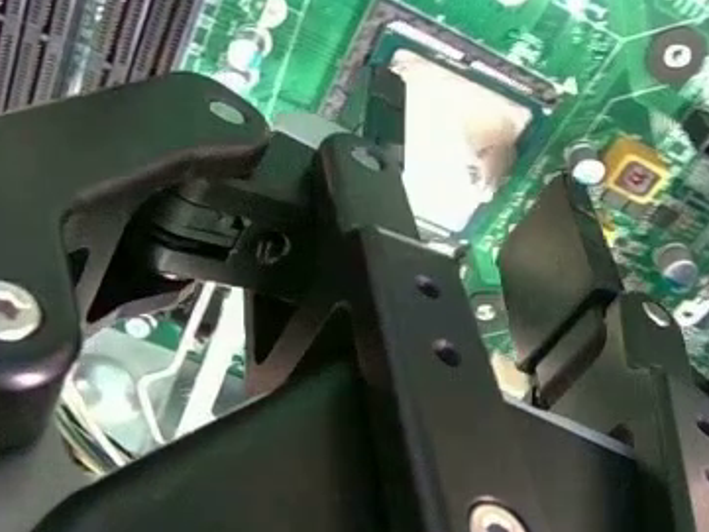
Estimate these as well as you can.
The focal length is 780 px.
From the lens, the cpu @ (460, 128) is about 16.0 cm away.
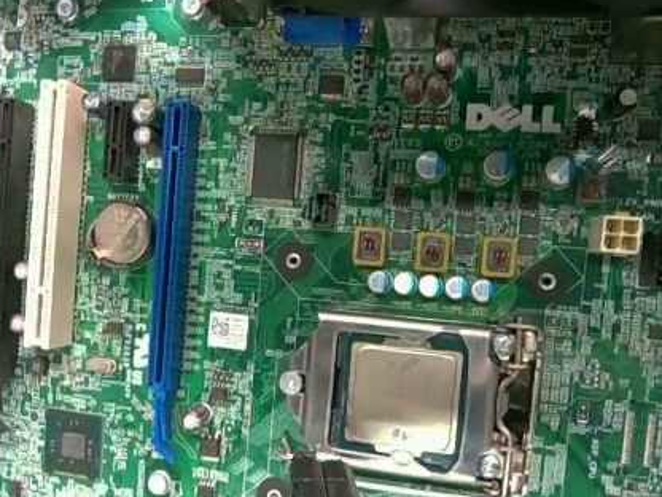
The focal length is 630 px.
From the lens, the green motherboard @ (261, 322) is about 19.9 cm away.
